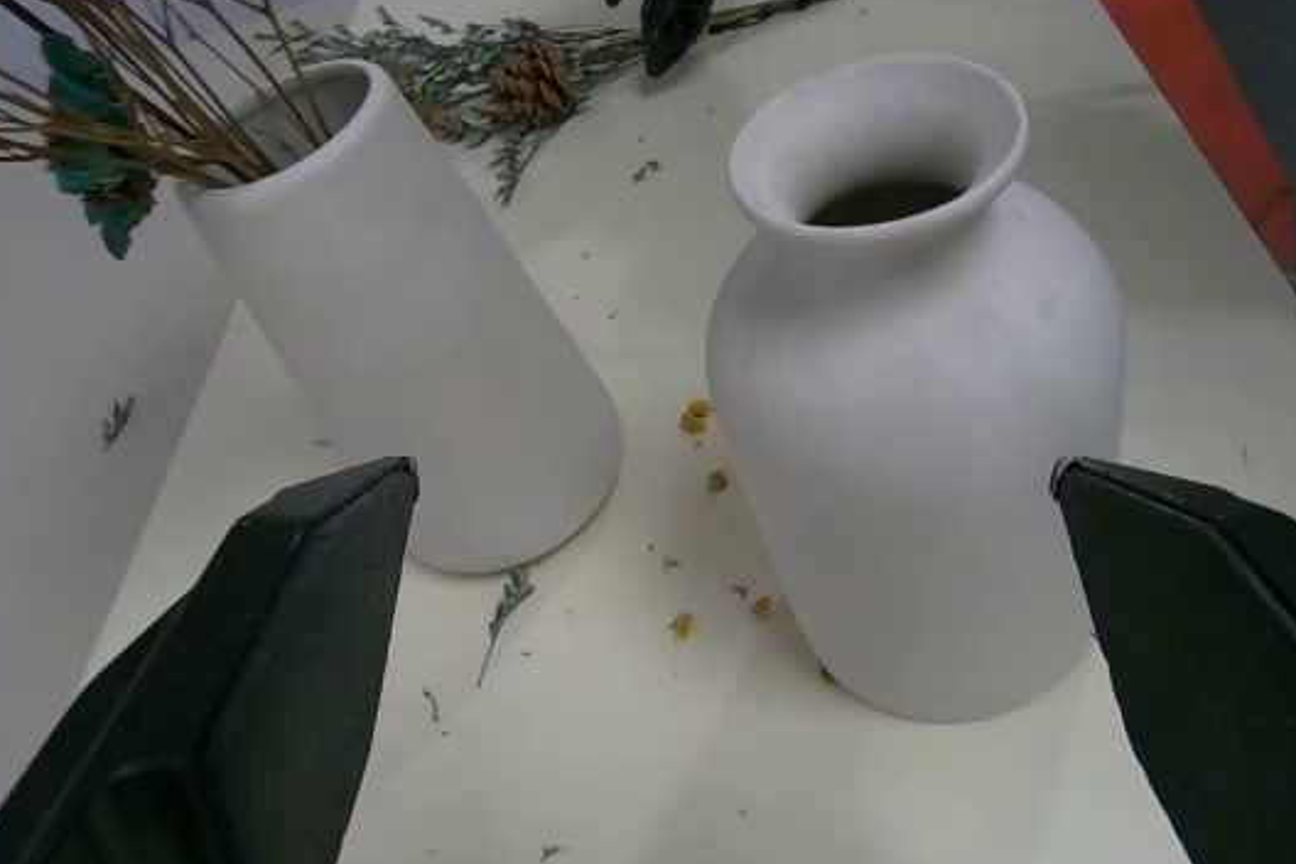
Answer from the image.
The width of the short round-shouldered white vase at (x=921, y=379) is 7 centimeters.
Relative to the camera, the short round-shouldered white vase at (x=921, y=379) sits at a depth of 15 centimeters.
